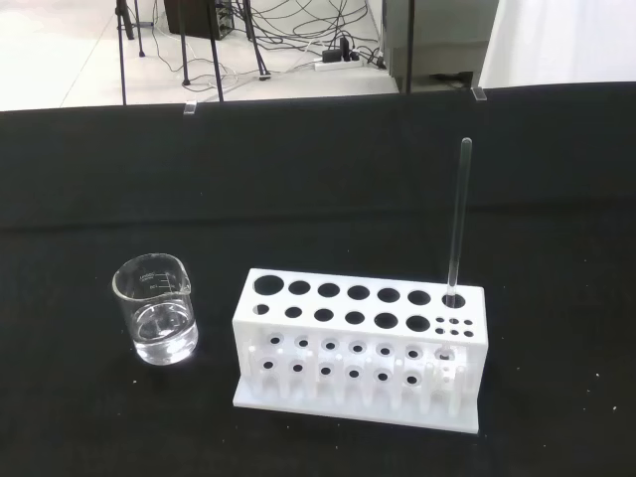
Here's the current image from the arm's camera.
Taking depth into account, what's the distance between point <457, 223> and the white test tube rack at <363, 348>? Round it.
0.14 m.

Taking depth into account, what's the distance between point <433, 30> and point <401, 95>? Round it.
1.36 m.

Taking depth into account, what's the distance between point <344, 399> and point <613, 450>? Round it.
0.24 m.

Taking depth into account, what's the distance between point <487, 264> and point <617, 126>? Round it.
0.40 m.

Judging by depth only, is point <487, 264> nearer to the viewer than the white test tube rack at <363, 348>? Reply YES or NO.
NO.

camera to point <457, 223> distance pls
Round it.
0.53 m.

At what distance from the camera does point <433, 30> appear? Round it.
2.27 m.

